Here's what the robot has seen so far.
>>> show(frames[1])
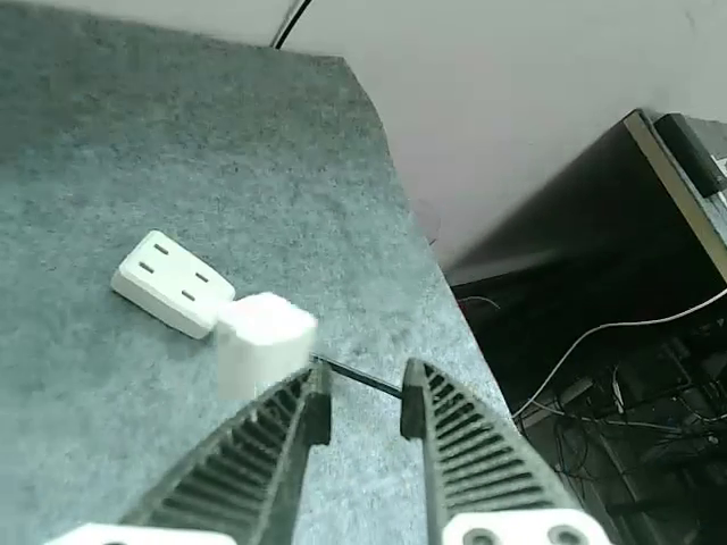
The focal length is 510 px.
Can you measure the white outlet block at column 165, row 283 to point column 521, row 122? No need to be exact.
roughly 54cm

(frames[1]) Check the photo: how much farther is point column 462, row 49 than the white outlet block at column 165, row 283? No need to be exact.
roughly 24cm

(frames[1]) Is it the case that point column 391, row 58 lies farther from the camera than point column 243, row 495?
yes

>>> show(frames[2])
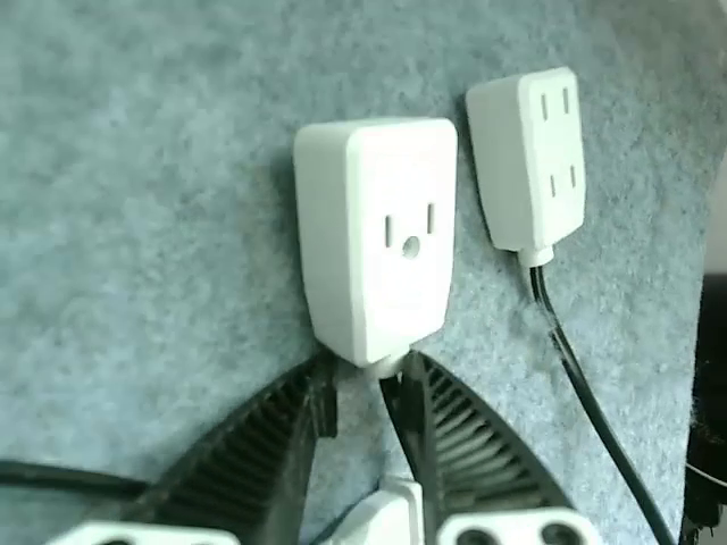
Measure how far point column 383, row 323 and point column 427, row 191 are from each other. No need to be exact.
roughly 3cm

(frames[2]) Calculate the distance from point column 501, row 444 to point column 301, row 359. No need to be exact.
roughly 6cm

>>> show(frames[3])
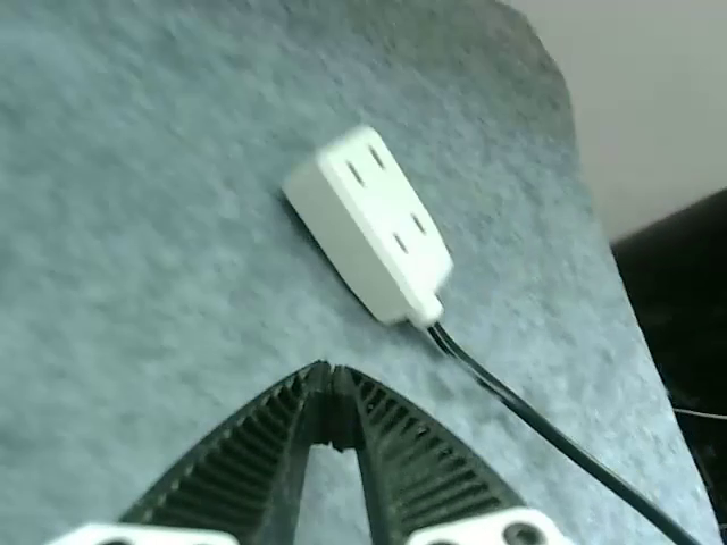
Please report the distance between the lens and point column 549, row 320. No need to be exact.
roughly 22cm

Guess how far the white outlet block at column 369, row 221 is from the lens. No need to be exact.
roughly 14cm

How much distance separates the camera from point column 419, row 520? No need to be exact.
roughly 8cm

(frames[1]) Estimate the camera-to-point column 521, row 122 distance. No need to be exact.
roughly 65cm

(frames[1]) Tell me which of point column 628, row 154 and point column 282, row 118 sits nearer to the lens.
point column 282, row 118

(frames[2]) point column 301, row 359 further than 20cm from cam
no

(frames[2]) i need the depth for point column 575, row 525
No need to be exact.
roughly 8cm

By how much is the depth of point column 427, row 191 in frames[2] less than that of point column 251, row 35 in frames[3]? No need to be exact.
5cm

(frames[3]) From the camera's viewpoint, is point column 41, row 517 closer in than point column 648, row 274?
yes

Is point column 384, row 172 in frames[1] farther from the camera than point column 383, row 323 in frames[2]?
yes

